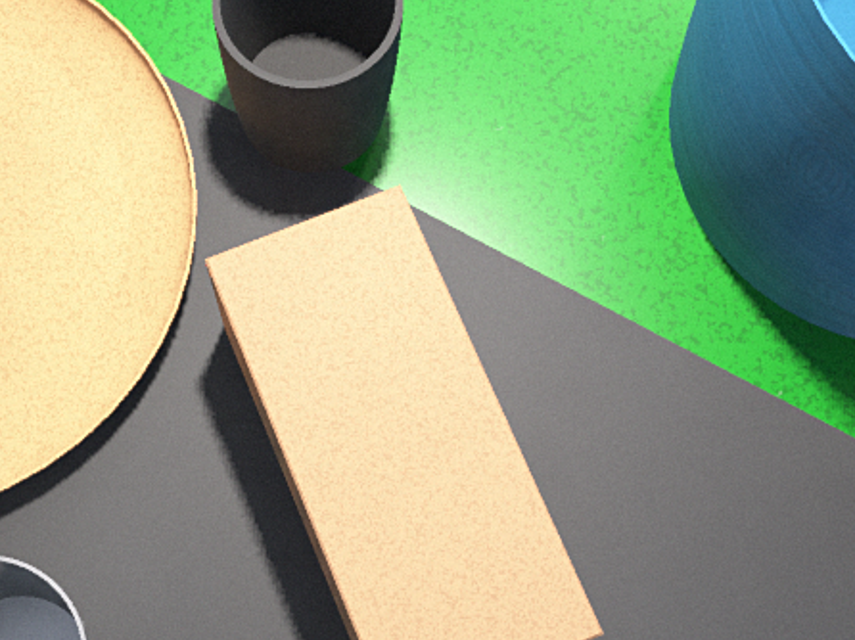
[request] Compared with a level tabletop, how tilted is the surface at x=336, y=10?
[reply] 86 degrees.
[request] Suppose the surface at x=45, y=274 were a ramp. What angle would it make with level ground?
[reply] 0 degrees.
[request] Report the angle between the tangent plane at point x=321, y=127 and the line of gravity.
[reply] 2 degrees.
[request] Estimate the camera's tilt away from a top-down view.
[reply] 18 degrees.
